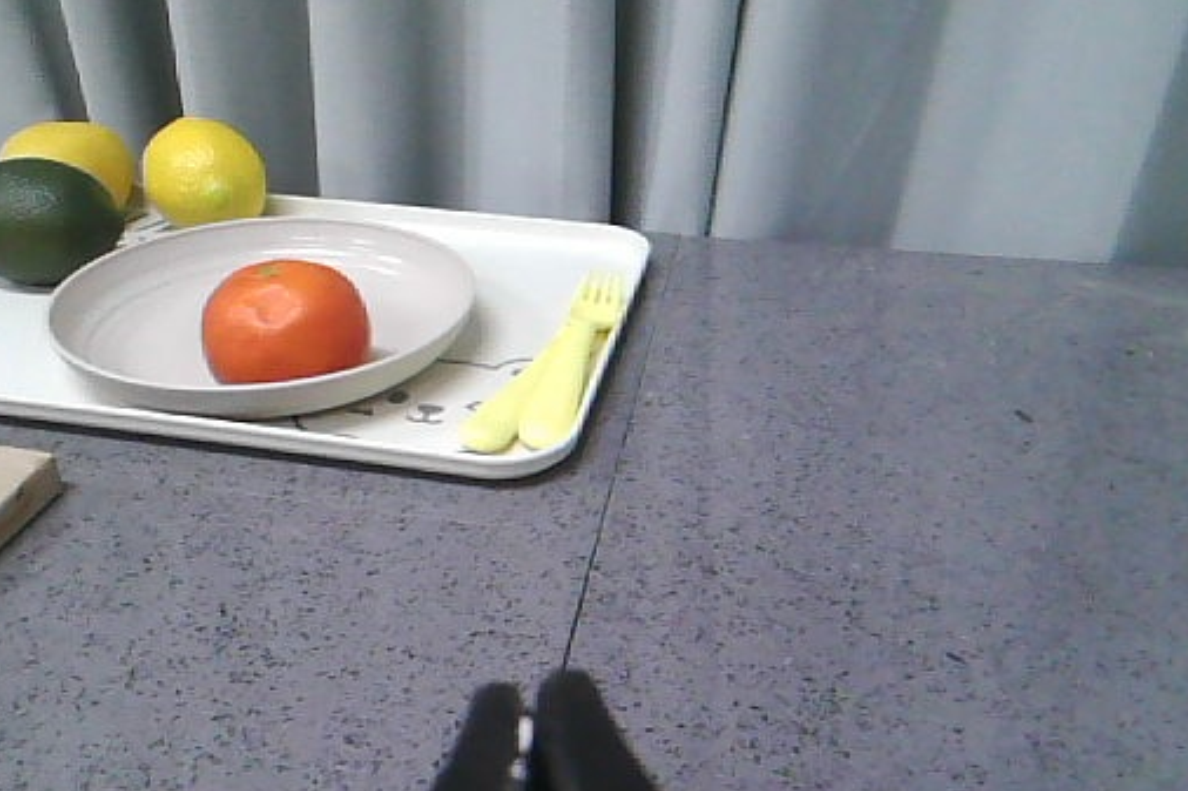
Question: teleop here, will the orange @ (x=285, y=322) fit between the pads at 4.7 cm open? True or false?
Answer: false

